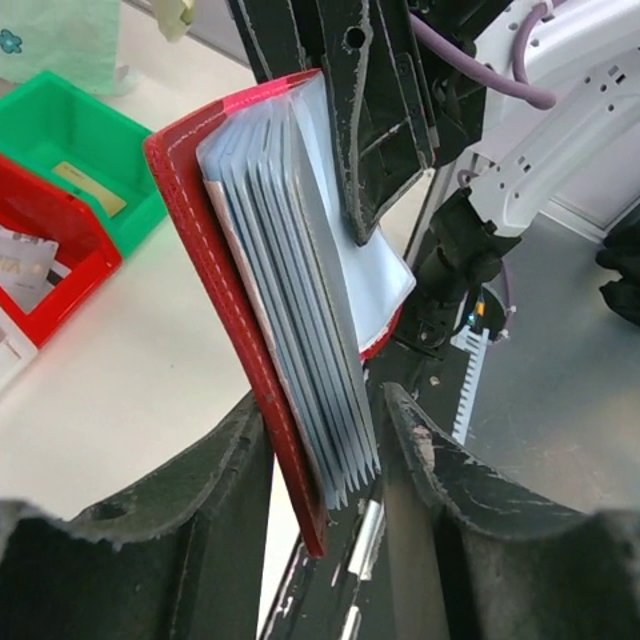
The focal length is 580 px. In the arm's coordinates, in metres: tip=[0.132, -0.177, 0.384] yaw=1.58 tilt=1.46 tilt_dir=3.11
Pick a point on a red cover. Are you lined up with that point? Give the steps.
Red cover: pixel (172, 146)
Going straight down, the gripper lands at: (326, 393)
Offset right in the picture ~ -0.046 m
Offset up in the picture ~ 0.014 m
Picture right, in the arm's axes = (cos(yaw), sin(yaw)) = (cos(1.58), sin(1.58)) = (-0.009, 1.000)
Picture up, in the arm's axes = (-sin(yaw), cos(yaw)) = (-1.000, -0.009)
Move = offset right * picture right + offset up * picture up = -0.046 * (-0.009, 1.000) + 0.014 * (-1.000, -0.009) = (-0.014, -0.046) m
Target = tip + move = (0.132, -0.177) + (-0.014, -0.046) = (0.118, -0.223) m
Length of the move = sqrt((-0.014)**2 + (-0.046)**2) = 0.048 m
Lined up (within 0.02 m)? 0.048 >= 0.02, so no
